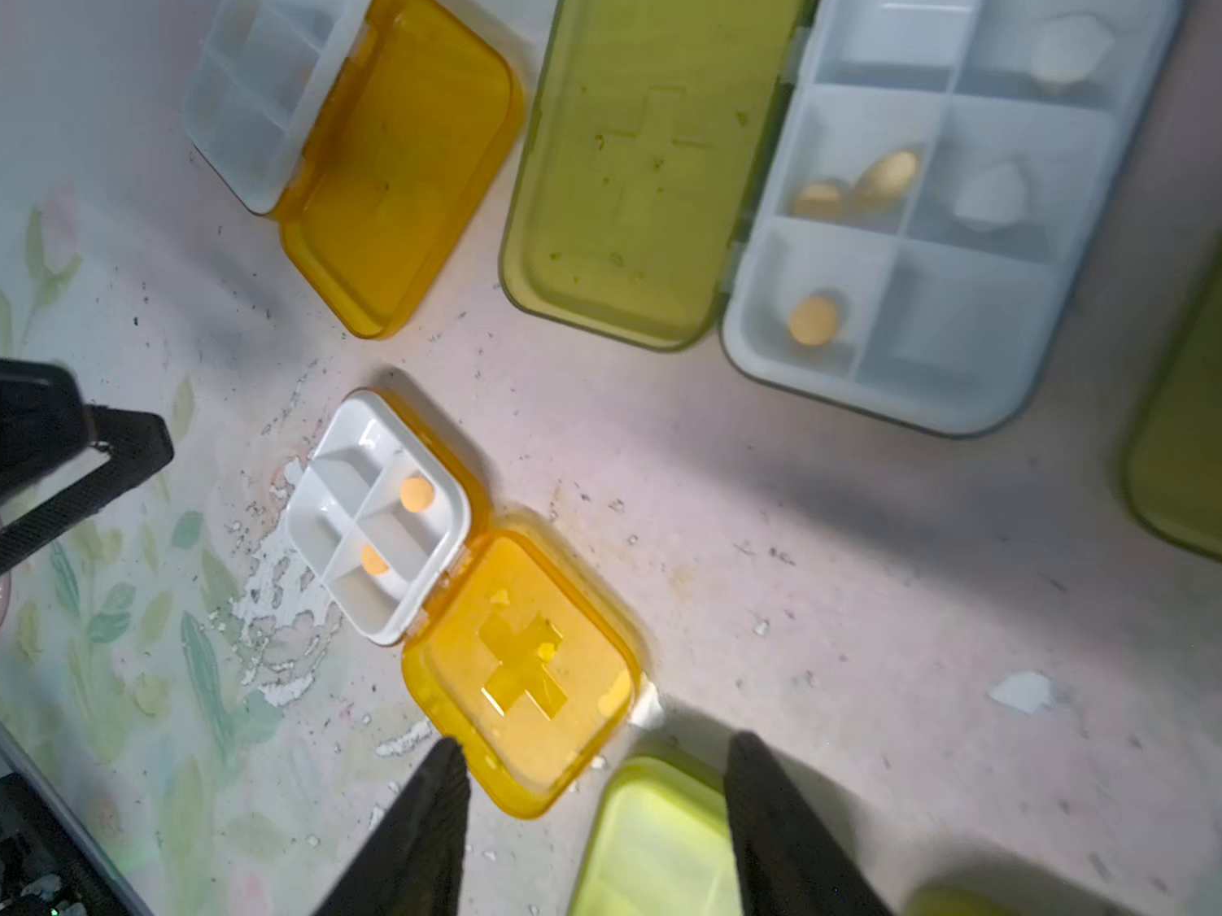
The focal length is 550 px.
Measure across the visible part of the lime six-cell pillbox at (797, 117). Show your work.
Real span ≈ 15.0 cm
Edge pixels: (549, 46), (1103, 205)
Span in the image = √((1103 - 549)² + (205 - 46)²) = 576 px
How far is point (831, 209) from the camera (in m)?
0.144
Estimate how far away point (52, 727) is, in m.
0.321
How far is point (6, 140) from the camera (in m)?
0.314
